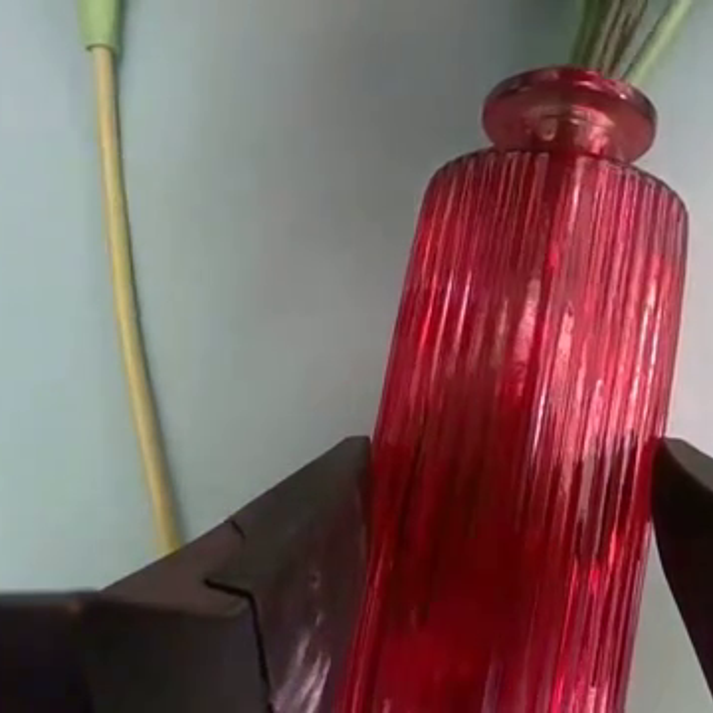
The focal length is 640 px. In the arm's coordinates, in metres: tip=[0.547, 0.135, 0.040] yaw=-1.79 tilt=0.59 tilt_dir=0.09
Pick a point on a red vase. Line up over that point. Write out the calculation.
Red vase: pixel (529, 377)
Spot straight below the gripper: (515, 466)
Offset right in the image: about 0.004 m
Offset up in the image: about 0.012 m
Image right, in the arm's axes = (cos(yaw), sin(yaw)) = (cos(-1.79), sin(-1.79)) = (-0.217, -0.976)
Image up, in the arm's axes = (-sin(yaw), cos(yaw)) = (0.976, -0.217)
Move = offset right * image right + offset up * image up = 0.004 * (-0.217, -0.976) + 0.012 * (0.976, -0.217) = (0.011, -0.007) m
Goal = tip + move = (0.547, 0.135) + (0.011, -0.007) = (0.558, 0.128) m
Distance to move = sqrt(0.011^2 + (-0.007)^2) = 0.013 m
Lined up before the move (within 0.02 m)? 0.013 < 0.02, so yes
